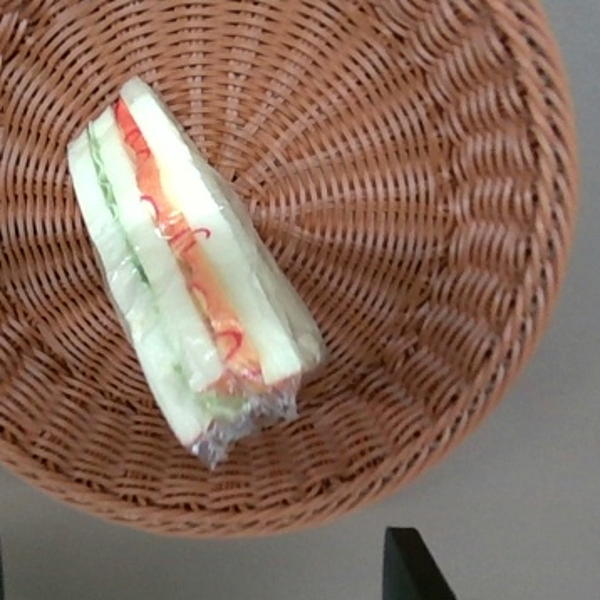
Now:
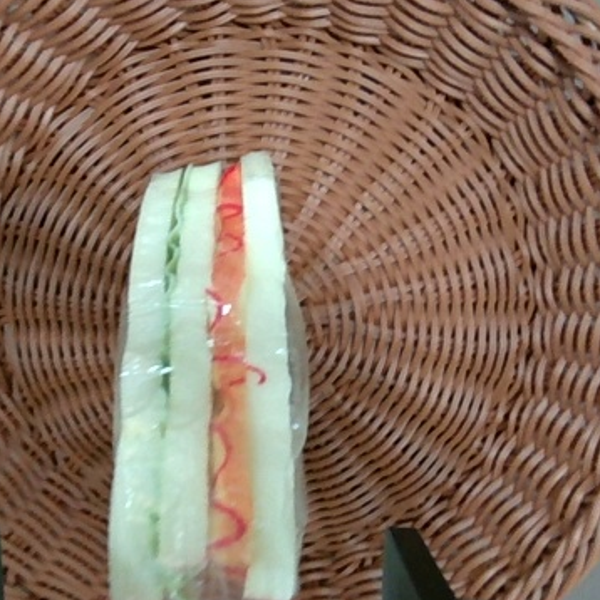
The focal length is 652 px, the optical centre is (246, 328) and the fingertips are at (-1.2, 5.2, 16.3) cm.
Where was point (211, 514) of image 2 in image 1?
[216, 341]
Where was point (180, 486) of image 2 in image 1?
[185, 335]
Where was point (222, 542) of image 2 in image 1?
[231, 353]
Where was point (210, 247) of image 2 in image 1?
[129, 168]
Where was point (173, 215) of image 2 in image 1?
[94, 163]
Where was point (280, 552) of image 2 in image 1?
[275, 339]
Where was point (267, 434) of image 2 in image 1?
[227, 267]
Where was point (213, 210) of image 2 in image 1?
[120, 141]
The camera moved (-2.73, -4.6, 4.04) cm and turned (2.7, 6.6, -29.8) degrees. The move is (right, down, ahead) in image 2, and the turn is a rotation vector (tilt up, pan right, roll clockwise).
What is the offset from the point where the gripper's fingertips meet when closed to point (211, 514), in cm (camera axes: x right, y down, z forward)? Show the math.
In image 1: (216, 341)
Lens distortion: small
Corrected for the turn = (216, 341) rotated by (-2.7, -6.6, 29.8) degrees = (133, 335)
Shift in y = 335 - 514 = -179 px
Pixels from centre = 335 - 328 = 7 px
Depth = (focal length * move down - pixels from centre * move ahead) / shift = (652 * (-4.6) - 7 * 4.04) / (-179) = (-2999.2 - 28.28) / (-179) = -3027.48 / (-179) = 16.9 cm
Right of the camera = (x - centre x) * depth / focal length = (211 - 246) * 16.9 / 652 = -0.9 cm
Down from the camera = (y - centre y) * depth / focal length = (514 - 328) * 16.9 / 652 = 4.8 cm
From the fingertips = (right, down, depth) - fingertips = (-0.9, 4.8, 16.9) - (-1.2, 5.2, 16.3) = (0.3, -0.4, 0.6) cm
Between the fingers? maybe
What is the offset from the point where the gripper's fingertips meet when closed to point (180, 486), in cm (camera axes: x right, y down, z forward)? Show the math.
In image 1: (185, 335)
Lens distortion: small
Corrected for the turn = (185, 335) rotated by (-2.7, -6.6, 29.8) degrees = (108, 314)
Shift in y = 314 - 486 = -172 px
Pixels from centre = 314 - 328 = -14 px
Depth = (focal length * move down - pixels from centre * move ahead) / shift = (652 * (-4.6) - (-14) * 4.04) / (-172) = (-2999.2 - (-56.56)) / (-172) = -2942.64 / (-172) = 17.1 cm
Right of the camera = (x - centre x) * depth / focal length = (180 - 246) * 17.1 / 652 = -1.7 cm
Down from the camera = (y - centre y) * depth / focal length = (486 - 328) * 17.1 / 652 = 4.1 cm
From the fingertips = (right, down, depth) - fingertips = (-1.7, 4.1, 17.1) - (-1.2, 5.2, 16.3) = (-0.5, -1.1, 0.8) cm
Between the fingers? maybe
